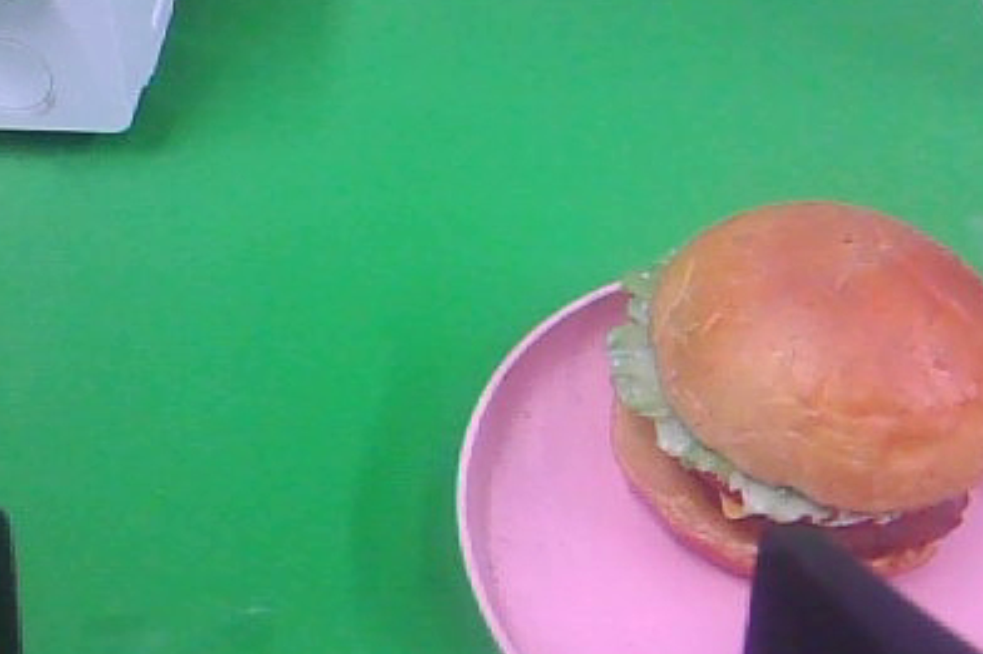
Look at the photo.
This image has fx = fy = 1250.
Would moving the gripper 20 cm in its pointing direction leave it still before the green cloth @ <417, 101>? yes
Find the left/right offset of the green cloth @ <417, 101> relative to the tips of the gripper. 20 mm right
